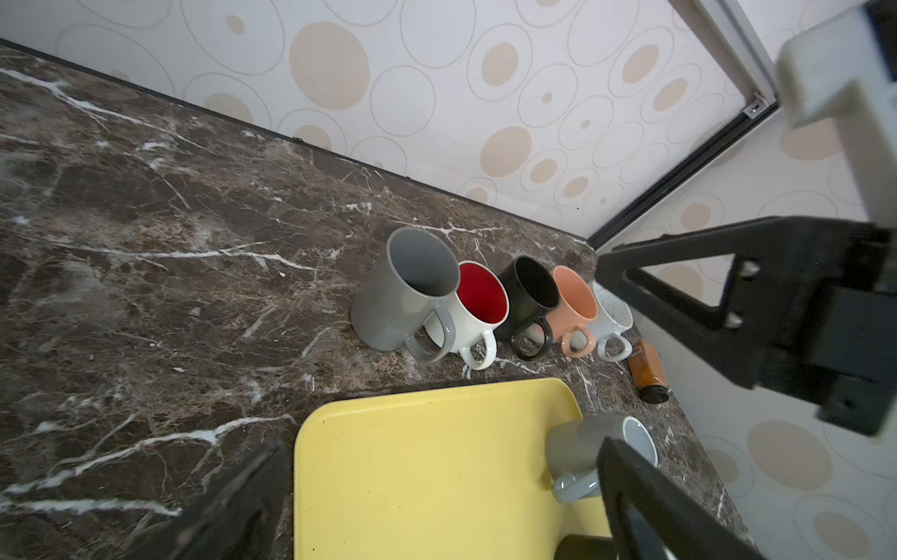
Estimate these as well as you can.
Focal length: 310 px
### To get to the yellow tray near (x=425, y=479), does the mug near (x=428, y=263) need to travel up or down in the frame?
down

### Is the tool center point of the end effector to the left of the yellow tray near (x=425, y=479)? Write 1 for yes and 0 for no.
0

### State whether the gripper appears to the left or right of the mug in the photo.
right

